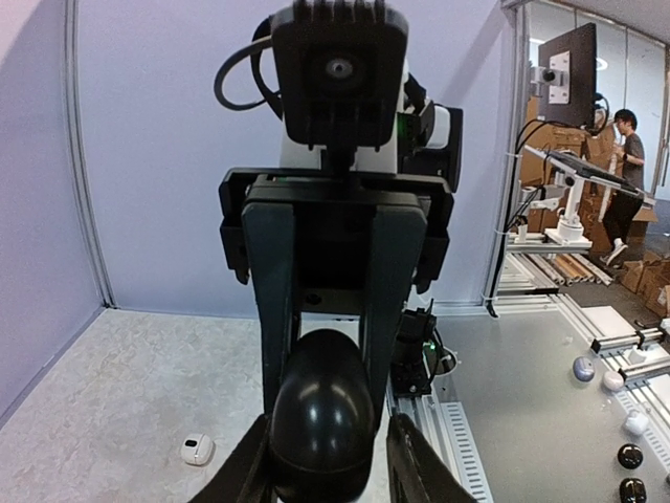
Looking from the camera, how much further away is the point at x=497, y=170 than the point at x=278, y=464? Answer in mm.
Roughly 661 mm

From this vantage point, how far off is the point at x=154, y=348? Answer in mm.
Roughly 682 mm

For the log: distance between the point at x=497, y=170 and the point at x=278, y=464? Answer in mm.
Roughly 794 mm

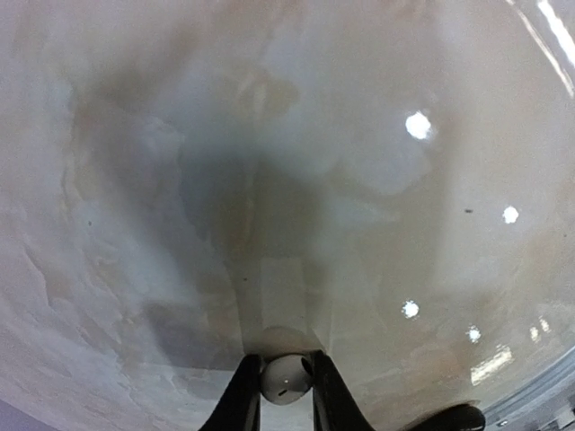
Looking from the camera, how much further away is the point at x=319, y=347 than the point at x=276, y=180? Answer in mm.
Roughly 32 mm

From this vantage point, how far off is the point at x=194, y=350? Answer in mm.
Roughly 91 mm

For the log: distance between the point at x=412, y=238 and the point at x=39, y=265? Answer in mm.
Roughly 104 mm

